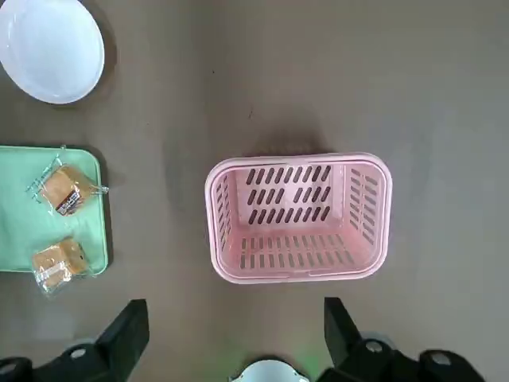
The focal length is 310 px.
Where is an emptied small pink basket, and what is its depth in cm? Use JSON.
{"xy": [292, 218], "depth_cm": 62.0}
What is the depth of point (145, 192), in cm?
61.0
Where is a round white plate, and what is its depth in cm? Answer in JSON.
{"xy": [52, 45], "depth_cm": 53.8}
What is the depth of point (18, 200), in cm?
61.7
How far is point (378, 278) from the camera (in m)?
0.65
